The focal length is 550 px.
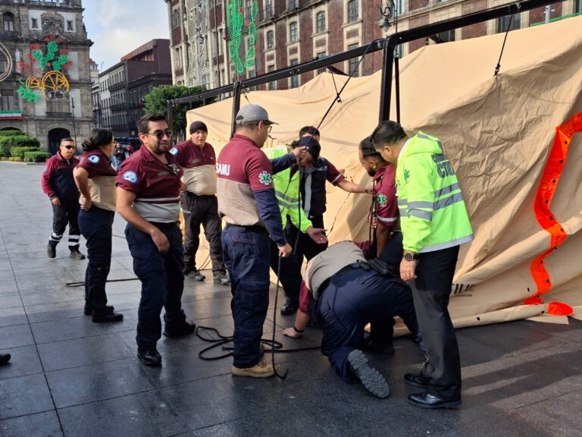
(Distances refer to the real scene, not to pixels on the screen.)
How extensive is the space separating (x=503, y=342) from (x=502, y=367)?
21.2 inches

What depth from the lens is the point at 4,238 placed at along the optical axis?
10.3 m

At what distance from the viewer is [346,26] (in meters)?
31.8

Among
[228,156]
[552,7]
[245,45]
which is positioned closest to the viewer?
[228,156]

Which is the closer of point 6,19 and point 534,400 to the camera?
point 534,400

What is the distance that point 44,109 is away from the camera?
2596 inches

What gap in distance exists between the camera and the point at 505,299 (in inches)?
202

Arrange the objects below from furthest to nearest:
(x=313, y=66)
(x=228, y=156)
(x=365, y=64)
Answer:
(x=365, y=64), (x=313, y=66), (x=228, y=156)

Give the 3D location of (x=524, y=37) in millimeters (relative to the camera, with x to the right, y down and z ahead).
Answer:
(2544, -1967, 5980)

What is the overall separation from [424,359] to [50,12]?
75.0m

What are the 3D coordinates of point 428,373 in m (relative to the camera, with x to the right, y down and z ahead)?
(0.89, 1.00, 3.56)

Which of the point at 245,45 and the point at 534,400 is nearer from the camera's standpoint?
the point at 534,400

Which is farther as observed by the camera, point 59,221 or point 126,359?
point 59,221

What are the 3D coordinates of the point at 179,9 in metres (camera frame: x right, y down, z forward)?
(-11.59, -21.66, 57.00)

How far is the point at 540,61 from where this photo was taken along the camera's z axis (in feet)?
16.4

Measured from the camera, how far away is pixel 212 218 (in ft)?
22.7

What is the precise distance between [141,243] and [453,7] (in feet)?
78.9

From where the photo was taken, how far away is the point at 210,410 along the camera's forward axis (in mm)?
3480

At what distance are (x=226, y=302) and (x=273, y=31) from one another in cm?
3688

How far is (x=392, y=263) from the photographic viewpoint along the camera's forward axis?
404 cm

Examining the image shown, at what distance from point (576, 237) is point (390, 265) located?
235cm

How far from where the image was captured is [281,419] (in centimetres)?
338

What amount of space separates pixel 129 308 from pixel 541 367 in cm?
396
